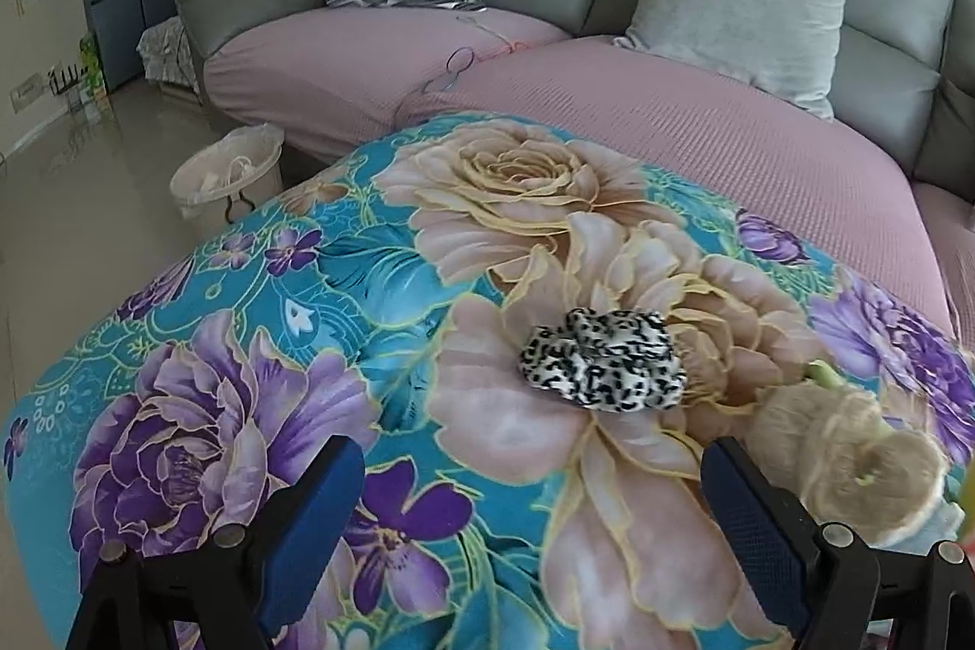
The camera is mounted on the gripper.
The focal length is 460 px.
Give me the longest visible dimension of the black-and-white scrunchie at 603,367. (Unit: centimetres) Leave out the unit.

8.4

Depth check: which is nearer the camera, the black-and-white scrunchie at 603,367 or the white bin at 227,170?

black-and-white scrunchie

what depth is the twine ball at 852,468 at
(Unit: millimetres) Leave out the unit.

166

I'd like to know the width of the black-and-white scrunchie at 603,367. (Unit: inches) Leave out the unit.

1.9

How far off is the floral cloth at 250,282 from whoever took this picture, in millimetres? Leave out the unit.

259

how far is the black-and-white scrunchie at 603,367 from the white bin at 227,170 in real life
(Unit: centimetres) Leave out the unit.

85.4

